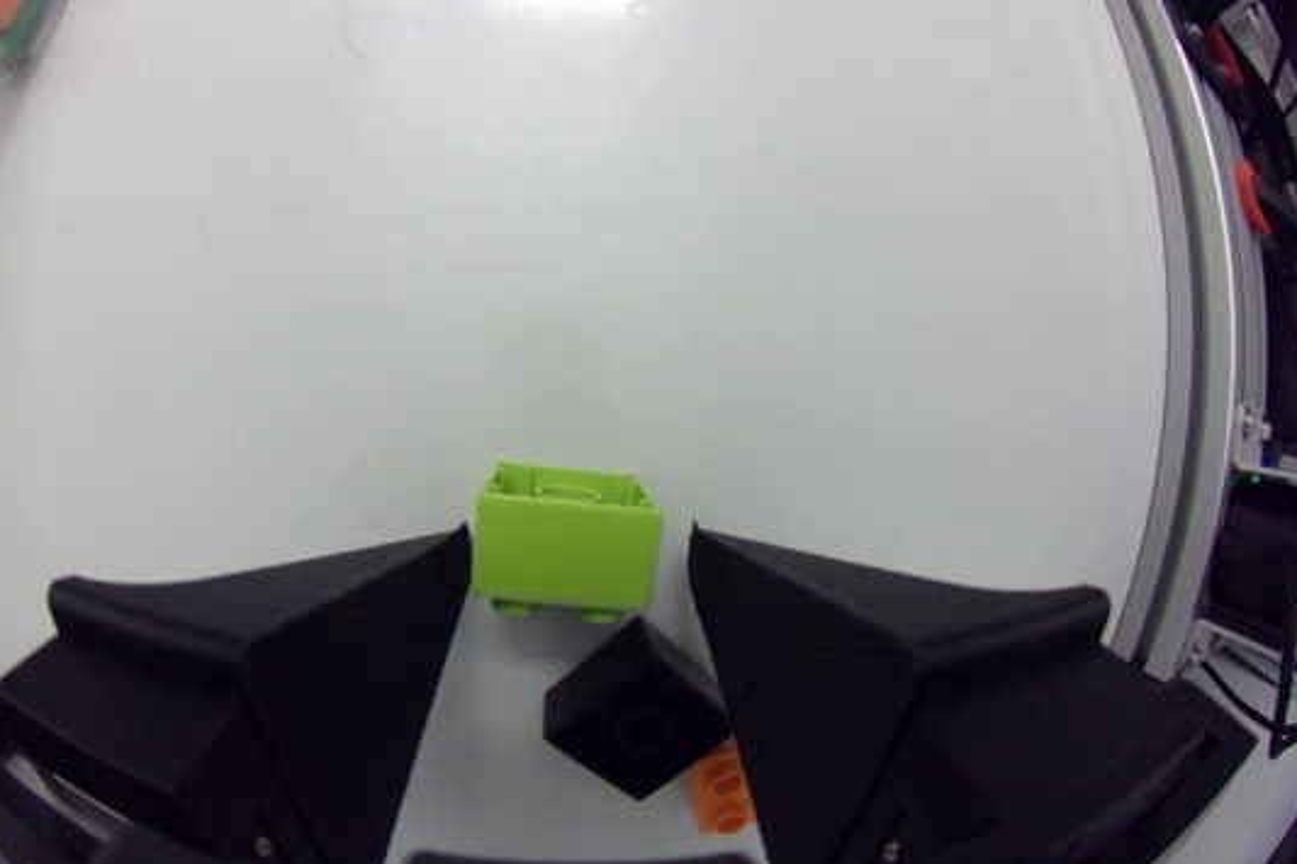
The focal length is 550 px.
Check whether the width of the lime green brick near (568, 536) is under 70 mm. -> Yes
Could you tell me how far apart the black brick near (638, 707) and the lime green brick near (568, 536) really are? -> 44 mm
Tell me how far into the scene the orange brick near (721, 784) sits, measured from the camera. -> 110 mm
